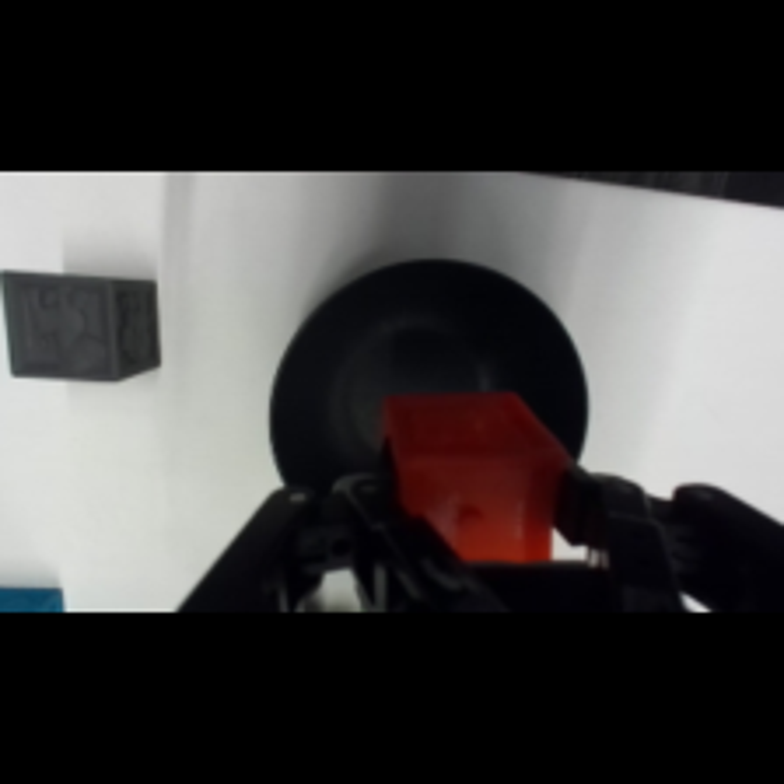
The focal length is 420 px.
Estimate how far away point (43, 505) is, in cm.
28.8
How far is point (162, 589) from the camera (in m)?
0.31
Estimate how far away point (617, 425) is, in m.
0.30
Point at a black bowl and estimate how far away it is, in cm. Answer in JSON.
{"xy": [418, 327], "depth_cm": 27.8}
